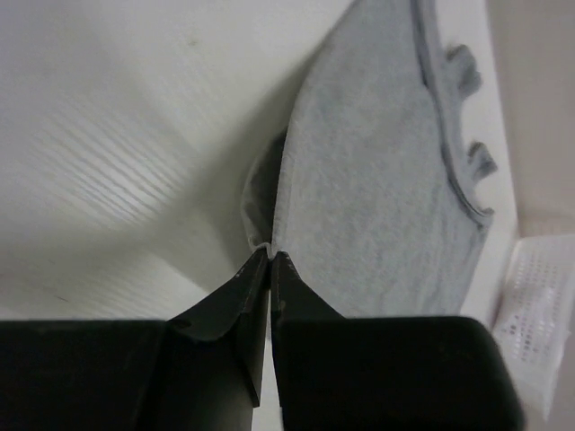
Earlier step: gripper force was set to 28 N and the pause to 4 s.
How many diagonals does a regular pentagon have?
A regular pentagon has five diagonals.

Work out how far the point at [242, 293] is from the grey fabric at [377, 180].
20.8 centimeters

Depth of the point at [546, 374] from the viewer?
58.5 centimeters

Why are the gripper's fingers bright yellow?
The gripper's fingers are black, not yellow.

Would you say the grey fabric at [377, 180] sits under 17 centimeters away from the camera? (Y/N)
N

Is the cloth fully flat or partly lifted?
It is partly lifted, with its edge raised at the gripper's tips.

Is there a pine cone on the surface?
No, there isn't one.

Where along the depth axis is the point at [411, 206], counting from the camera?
32.8 centimeters

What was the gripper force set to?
28 N

